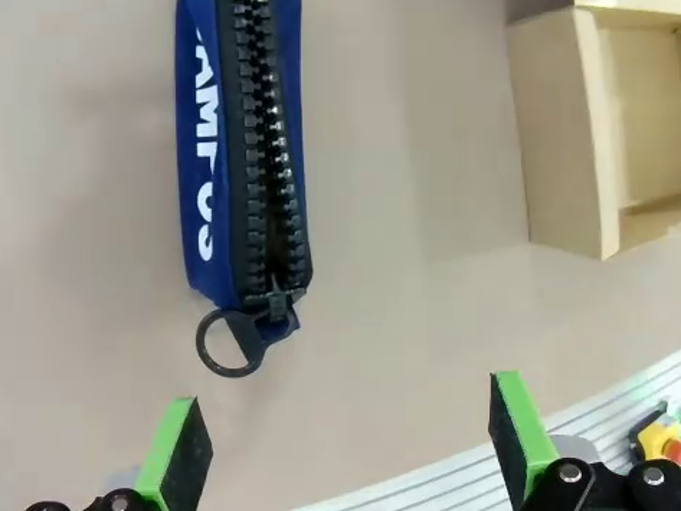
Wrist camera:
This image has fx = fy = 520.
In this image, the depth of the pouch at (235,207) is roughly 0.24 m.
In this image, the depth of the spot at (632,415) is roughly 0.73 m.
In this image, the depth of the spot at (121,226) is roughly 0.32 m.
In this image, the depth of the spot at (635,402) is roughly 0.72 m.
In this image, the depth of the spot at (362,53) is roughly 0.35 m.
